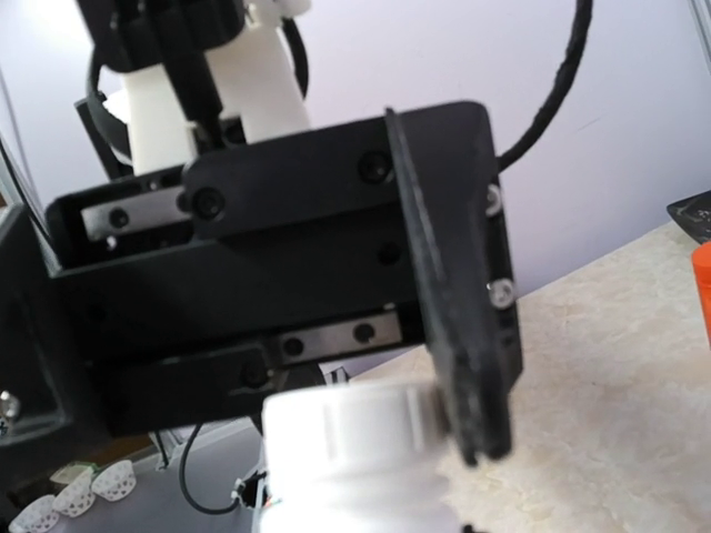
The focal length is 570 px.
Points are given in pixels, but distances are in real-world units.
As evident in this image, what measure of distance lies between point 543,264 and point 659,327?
273 mm

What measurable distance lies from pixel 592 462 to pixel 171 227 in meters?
0.435

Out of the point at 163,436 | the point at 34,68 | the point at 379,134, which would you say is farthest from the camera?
the point at 163,436

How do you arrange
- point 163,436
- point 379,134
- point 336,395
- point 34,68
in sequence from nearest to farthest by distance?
point 336,395, point 379,134, point 34,68, point 163,436

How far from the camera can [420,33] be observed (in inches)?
28.69

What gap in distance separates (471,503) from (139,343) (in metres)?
0.416

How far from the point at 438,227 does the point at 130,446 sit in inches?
35.98

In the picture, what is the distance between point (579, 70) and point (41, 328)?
81.5 cm

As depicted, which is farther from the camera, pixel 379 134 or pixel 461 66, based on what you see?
pixel 461 66

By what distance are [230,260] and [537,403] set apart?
1.632ft

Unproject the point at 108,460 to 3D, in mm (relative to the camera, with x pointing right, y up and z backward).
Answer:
(-398, -318, -863)

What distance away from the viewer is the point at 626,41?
2.488ft

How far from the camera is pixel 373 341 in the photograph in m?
0.144

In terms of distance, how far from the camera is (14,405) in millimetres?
120

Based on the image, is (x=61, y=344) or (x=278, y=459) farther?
(x=61, y=344)

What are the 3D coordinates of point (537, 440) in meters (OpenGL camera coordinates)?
(0.177, -0.164, -0.508)

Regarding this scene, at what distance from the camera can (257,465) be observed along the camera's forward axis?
68.6 centimetres

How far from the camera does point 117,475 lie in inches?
30.01

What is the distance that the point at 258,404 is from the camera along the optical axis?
139 millimetres

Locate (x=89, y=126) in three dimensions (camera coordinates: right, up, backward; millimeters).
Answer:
(-215, 117, -436)

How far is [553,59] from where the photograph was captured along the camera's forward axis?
75.5 centimetres

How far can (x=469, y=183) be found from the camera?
0.093m

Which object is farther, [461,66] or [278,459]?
[461,66]
